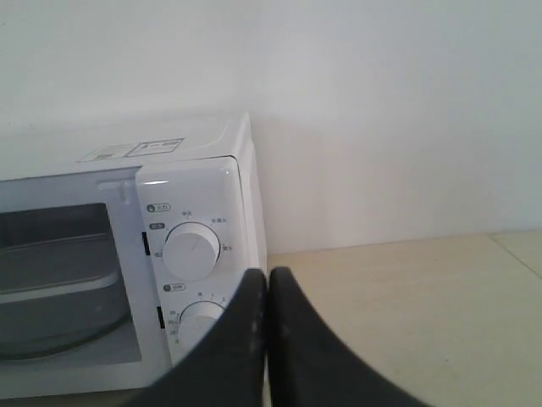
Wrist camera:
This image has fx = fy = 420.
pixel of the white wall ... <381, 103>
